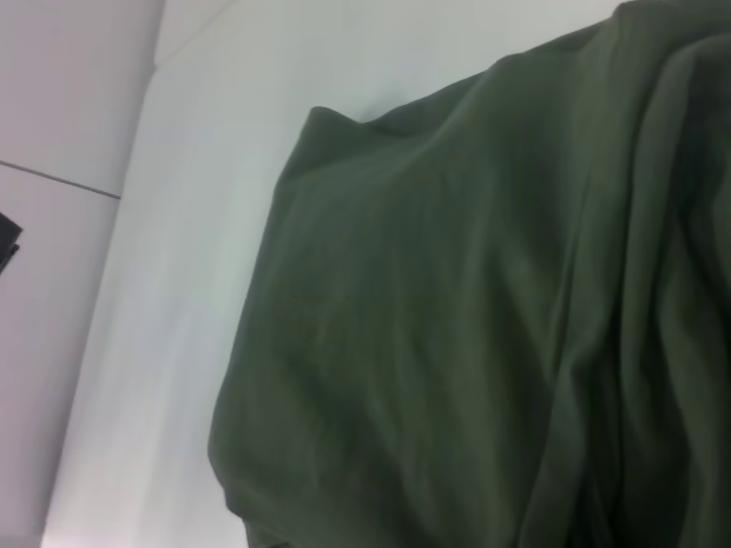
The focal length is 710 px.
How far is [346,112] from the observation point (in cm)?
44.4

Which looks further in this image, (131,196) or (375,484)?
(131,196)

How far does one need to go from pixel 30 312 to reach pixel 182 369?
37.7cm

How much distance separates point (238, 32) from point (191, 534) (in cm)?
43.2

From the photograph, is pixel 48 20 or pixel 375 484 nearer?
pixel 375 484

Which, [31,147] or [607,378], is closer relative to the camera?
[607,378]

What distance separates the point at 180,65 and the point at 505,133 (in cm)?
59.5

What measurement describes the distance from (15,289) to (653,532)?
807 mm

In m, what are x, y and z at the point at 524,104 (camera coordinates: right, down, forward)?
(0.066, -0.071, 0.298)

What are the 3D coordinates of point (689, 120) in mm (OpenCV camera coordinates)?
(105, -50, 233)

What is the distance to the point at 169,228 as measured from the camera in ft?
2.29

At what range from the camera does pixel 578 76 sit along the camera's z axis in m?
0.28

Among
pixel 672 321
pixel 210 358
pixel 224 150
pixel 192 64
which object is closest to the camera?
pixel 672 321

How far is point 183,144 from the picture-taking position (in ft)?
2.38

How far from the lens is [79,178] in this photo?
887 mm

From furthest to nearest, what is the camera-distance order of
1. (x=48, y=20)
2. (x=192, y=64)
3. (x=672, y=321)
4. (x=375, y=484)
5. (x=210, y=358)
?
(x=48, y=20)
(x=192, y=64)
(x=210, y=358)
(x=375, y=484)
(x=672, y=321)

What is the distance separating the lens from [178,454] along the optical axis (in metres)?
0.53

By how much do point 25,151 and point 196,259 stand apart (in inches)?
14.76

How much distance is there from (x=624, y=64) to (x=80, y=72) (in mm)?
783

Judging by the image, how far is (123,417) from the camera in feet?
2.20

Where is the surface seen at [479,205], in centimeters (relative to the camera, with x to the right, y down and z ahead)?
(4.5, -2.7, 28.2)

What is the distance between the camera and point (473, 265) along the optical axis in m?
0.27

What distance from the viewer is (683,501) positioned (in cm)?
20.5
